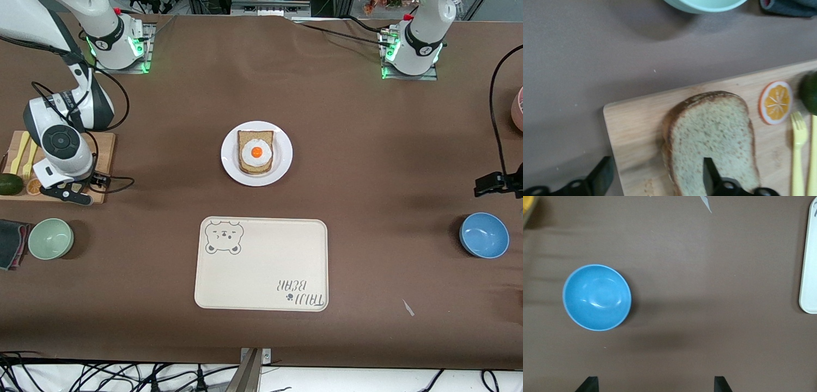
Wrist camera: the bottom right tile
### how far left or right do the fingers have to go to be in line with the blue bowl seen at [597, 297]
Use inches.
5.9 inches left, roughly.

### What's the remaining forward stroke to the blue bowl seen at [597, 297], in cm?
About 27.2 centimeters.

